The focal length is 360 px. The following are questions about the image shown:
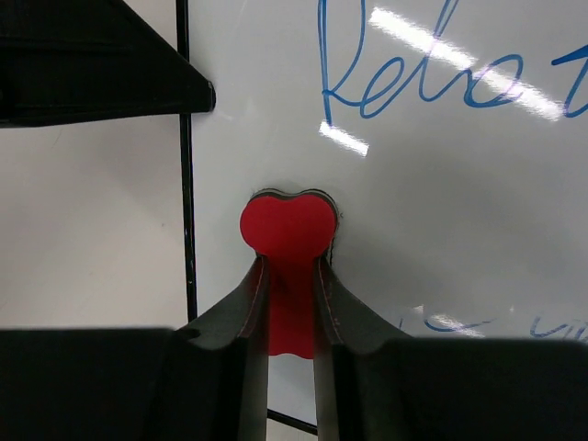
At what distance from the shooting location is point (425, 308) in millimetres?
154

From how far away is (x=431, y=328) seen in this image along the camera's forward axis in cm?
15.6

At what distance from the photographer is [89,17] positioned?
124 mm

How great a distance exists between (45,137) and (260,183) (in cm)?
27.3

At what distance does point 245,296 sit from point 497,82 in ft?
0.375

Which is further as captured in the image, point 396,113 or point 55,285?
point 55,285

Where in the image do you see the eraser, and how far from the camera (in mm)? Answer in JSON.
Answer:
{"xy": [289, 231], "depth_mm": 143}

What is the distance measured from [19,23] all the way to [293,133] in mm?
100

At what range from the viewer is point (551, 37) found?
0.118m

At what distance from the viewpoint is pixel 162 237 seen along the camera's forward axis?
0.268 meters

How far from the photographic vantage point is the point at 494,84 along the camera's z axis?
12.7cm

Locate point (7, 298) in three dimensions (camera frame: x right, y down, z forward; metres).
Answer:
(-0.223, 0.056, 0.275)

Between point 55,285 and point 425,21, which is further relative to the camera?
point 55,285

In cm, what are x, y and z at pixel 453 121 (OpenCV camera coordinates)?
(6.0, -3.9, 13.4)

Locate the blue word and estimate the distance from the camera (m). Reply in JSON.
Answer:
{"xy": [424, 96], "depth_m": 0.135}

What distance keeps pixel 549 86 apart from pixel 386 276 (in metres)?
0.091

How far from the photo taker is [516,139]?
0.129 meters

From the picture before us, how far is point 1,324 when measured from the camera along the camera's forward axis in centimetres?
26.8
